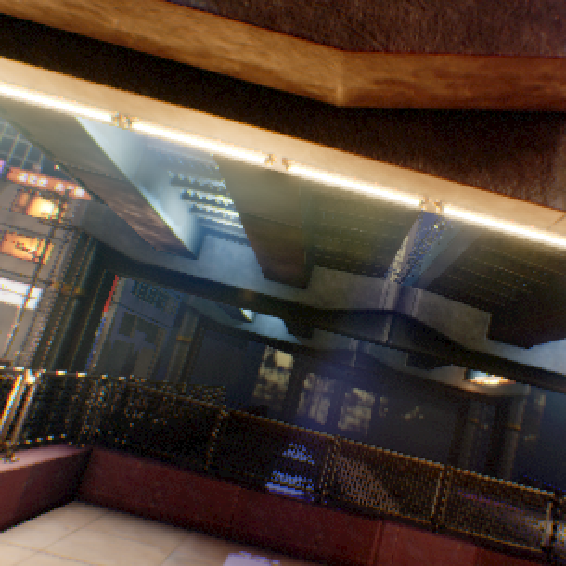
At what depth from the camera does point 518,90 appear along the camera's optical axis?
7.59 m

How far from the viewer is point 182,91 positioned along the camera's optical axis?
855cm

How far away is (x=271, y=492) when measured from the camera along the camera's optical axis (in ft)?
37.1

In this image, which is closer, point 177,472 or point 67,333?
point 177,472

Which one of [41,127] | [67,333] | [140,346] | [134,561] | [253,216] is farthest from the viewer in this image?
[140,346]

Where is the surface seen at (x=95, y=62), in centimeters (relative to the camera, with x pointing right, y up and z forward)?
(-255, 310, 870)

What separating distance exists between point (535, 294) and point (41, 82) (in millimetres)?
18938

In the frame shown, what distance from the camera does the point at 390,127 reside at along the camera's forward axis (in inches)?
326

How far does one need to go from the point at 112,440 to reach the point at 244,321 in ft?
140

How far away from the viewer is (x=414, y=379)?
179ft

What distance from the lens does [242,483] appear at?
11.5m

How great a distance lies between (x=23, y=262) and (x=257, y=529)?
1416 inches

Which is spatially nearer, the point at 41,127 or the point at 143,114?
the point at 143,114

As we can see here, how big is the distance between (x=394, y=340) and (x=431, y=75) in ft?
75.9

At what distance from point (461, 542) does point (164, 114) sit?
9.14 m

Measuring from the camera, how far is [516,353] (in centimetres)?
2760

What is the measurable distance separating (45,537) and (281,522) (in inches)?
158

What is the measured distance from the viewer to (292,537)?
36.5 ft

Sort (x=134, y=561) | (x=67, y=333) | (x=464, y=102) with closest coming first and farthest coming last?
(x=464, y=102), (x=134, y=561), (x=67, y=333)

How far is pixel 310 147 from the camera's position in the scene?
848 centimetres

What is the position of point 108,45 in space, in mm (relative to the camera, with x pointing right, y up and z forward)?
(-2387, 3359, 8730)

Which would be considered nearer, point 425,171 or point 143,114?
point 425,171

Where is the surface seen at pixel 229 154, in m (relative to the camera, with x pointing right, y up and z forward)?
(-0.81, 2.08, 9.79)
